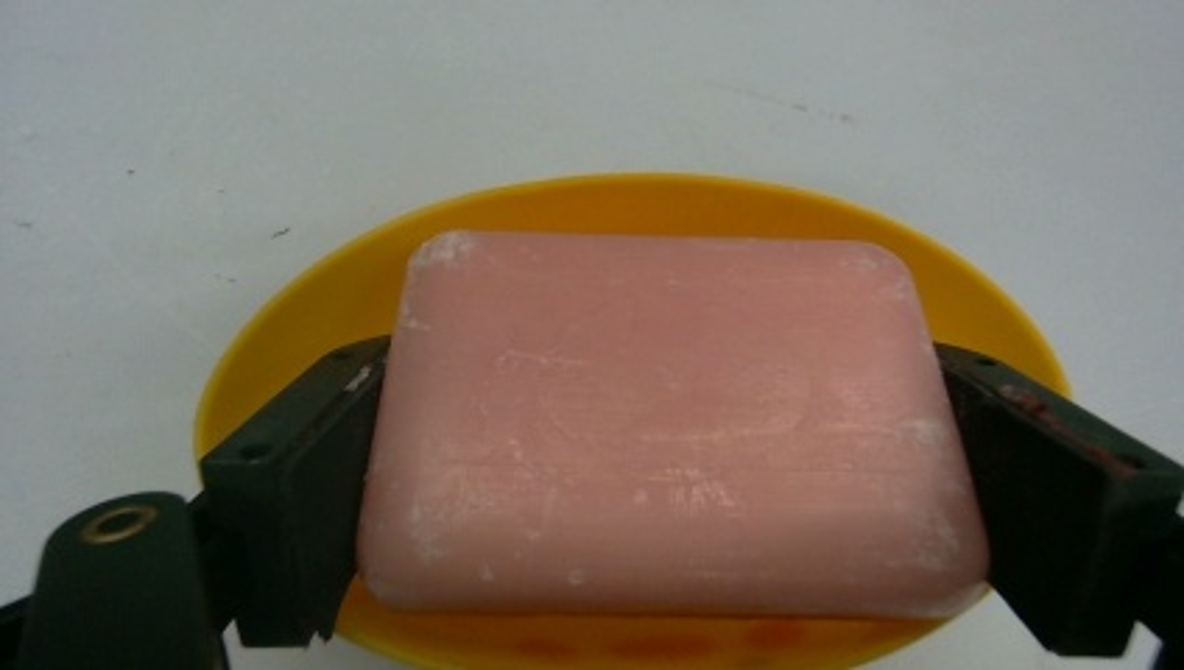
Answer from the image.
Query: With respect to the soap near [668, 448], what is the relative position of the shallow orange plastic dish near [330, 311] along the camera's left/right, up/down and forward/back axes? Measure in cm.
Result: Left by 4.9 cm; up by 1.7 cm; forward by 2.1 cm
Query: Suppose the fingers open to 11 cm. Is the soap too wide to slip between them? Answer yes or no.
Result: No
